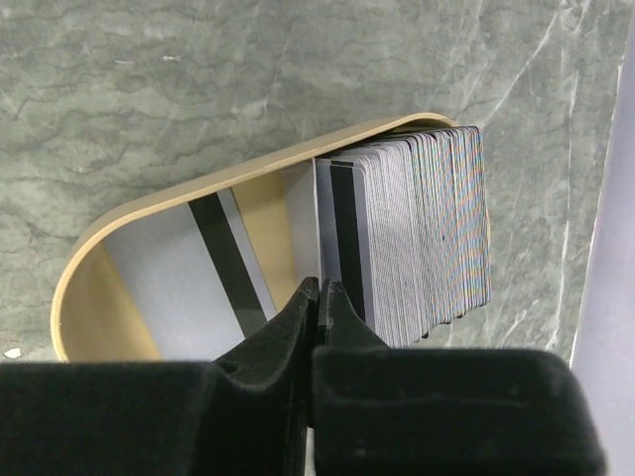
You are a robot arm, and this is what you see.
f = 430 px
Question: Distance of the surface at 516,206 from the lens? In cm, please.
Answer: Close to 29.2cm.

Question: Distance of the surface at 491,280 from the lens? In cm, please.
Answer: Close to 29.3cm.

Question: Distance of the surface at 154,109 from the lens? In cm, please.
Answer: Close to 17.6cm.

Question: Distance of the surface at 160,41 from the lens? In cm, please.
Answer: Close to 17.3cm.

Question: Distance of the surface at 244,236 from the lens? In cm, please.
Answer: Close to 20.3cm.

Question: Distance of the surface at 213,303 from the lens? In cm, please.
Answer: Close to 20.4cm.

